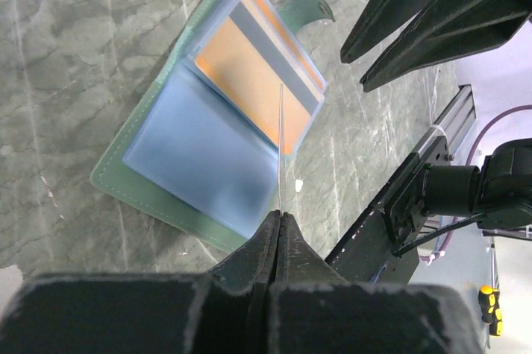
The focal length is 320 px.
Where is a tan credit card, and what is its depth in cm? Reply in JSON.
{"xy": [251, 59], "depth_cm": 19.0}
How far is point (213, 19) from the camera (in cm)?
17.5
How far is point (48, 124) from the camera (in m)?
0.135
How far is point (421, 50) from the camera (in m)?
0.160
